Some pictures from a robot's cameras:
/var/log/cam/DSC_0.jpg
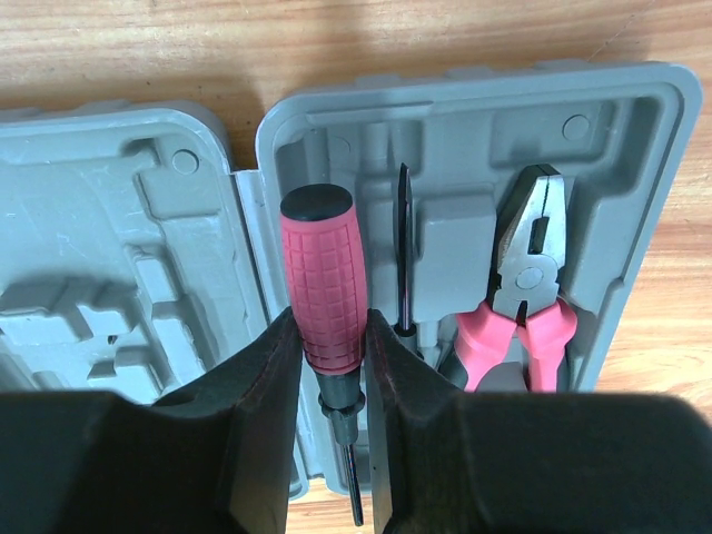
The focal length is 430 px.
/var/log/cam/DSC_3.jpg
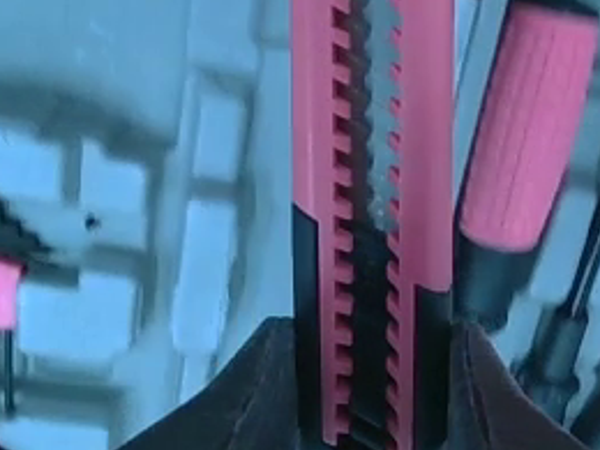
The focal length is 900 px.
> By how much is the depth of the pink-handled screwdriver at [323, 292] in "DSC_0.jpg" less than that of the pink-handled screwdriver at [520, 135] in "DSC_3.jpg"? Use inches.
2.9 inches
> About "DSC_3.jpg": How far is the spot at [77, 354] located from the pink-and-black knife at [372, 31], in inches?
approx. 5.0 inches
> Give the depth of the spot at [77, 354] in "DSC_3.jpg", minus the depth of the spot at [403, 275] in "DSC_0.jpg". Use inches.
2.8 inches
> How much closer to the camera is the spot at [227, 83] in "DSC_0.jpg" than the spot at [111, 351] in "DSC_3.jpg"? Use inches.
3.5 inches
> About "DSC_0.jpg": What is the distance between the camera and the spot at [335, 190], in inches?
approx. 4.4 inches
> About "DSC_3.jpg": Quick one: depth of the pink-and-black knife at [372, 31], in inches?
approx. 5.0 inches
